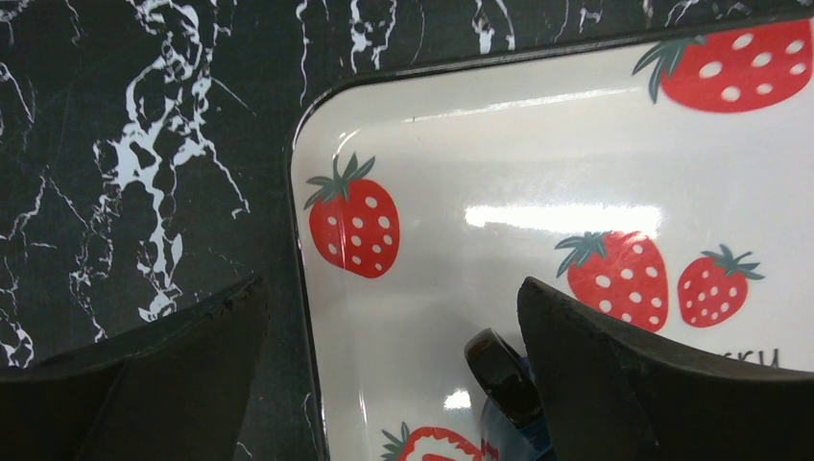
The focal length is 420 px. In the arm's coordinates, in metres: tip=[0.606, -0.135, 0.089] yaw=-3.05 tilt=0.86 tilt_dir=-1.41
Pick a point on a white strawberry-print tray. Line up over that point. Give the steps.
White strawberry-print tray: at (600, 172)
Going straight down, the gripper lands at: (404, 266)
Offset right in the image ≈ 0.097 m
Offset up in the image ≈ 0.047 m
Image right, in the arm's axes = (cos(yaw), sin(yaw)) = (cos(-3.05), sin(-3.05)) = (-0.996, -0.091)
Image up, in the arm's axes = (-sin(yaw), cos(yaw)) = (0.091, -0.996)
Move = offset right × image right + offset up × image up = 0.097 × (-0.996, -0.091) + 0.047 × (0.091, -0.996) = (-0.092, -0.056) m
Goal = tip + move = (0.606, -0.135) + (-0.092, -0.056) = (0.514, -0.191) m
Distance to move = √((-0.092)² + (-0.056)²) = 0.108 m
Lined up before the move (within 0.02 m)? 0.108 ≥ 0.02, so no
